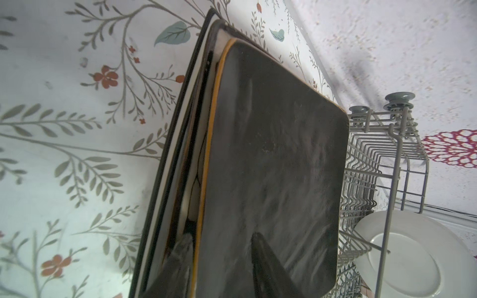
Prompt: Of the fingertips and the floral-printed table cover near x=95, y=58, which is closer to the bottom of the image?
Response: The fingertips.

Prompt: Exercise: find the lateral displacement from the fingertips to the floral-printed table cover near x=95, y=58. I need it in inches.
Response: Left by 3 in.

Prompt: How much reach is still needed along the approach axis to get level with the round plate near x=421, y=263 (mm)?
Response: 119 mm.

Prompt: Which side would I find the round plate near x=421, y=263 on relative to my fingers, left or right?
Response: Right.

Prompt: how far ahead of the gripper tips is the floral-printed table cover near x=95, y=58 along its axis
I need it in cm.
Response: 6 cm.

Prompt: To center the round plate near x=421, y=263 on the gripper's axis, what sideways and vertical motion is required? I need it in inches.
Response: Right by 14 in; down by 9 in.

